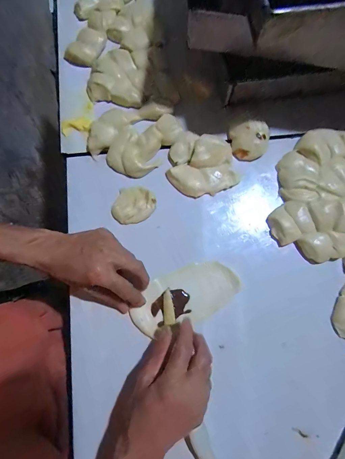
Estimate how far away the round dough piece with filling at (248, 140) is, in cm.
38.8
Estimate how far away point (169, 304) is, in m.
0.347
